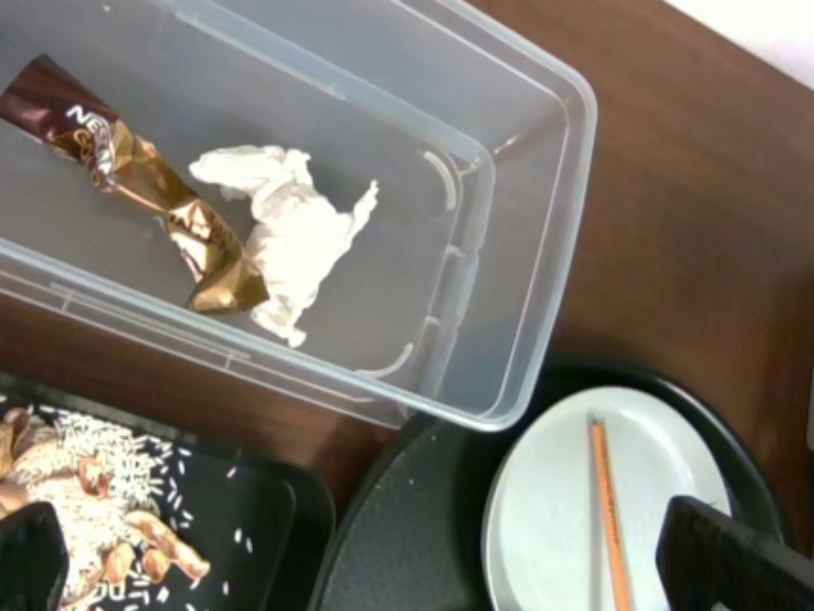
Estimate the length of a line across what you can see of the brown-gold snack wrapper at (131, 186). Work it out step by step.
Physical span ≈ 14.5 cm
Opposite edges: (18, 75), (252, 305)
Span in the image = √((252 − 18)² + (305 − 75)²) = 328 px
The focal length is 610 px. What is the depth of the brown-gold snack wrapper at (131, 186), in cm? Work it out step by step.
Distance from the camera = focal length × physical span / span in the image = 610 × 14.5 / 328 = 27.0 cm
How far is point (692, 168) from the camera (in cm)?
47.3
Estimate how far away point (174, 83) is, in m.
0.34
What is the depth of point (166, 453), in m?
0.31
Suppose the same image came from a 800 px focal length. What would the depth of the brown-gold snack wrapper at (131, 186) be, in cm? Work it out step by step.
Distance from the camera = focal length × physical span / span in the image = 800 × 14.5 / 328 = 35.4 cm
